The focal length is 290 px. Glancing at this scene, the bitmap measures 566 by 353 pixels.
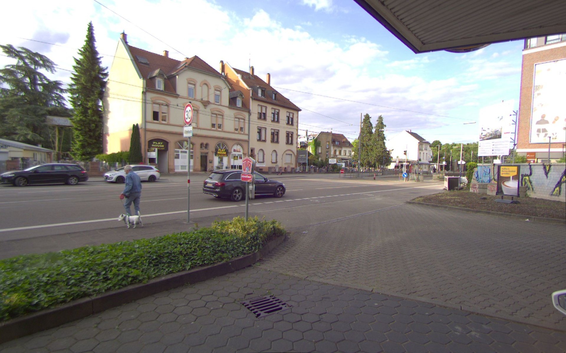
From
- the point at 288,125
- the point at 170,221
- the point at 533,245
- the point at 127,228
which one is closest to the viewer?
the point at 533,245

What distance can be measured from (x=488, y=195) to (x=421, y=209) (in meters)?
5.59

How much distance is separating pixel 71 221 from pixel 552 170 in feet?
67.1

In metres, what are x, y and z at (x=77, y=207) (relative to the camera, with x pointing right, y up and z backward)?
(-7.33, -0.99, -10.22)

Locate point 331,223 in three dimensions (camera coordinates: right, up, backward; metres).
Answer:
(1.40, -1.30, -8.75)

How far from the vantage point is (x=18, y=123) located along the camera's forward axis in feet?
185

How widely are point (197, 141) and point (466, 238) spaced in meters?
35.6

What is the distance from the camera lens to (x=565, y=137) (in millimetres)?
30109

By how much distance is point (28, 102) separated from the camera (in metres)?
65.5

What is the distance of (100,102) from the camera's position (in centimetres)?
4015

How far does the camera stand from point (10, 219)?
27.0 feet

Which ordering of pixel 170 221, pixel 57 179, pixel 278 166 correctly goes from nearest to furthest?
1. pixel 170 221
2. pixel 57 179
3. pixel 278 166

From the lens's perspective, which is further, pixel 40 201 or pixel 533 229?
pixel 40 201

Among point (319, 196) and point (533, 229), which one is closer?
point (533, 229)

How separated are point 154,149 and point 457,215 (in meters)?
29.6

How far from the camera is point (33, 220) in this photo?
8.24 meters

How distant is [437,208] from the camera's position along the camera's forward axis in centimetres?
1133

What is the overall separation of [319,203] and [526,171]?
12.3 meters

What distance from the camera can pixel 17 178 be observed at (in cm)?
1889

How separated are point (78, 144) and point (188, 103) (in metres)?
39.6

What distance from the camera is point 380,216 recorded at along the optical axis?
979cm

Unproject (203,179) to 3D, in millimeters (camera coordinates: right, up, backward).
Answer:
(-3565, -40, -12694)

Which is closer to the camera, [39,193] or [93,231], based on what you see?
[93,231]
